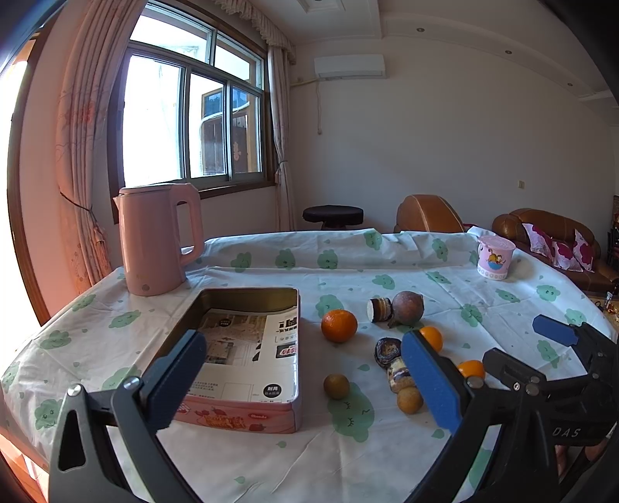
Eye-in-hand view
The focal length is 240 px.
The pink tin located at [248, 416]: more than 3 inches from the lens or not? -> yep
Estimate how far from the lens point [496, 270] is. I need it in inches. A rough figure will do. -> 16 inches
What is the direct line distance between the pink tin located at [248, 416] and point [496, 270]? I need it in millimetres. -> 560 millimetres
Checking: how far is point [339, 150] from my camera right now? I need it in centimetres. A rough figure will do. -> 239 centimetres
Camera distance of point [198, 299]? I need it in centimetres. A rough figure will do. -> 32 centimetres
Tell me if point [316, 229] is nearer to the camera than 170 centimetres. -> nope
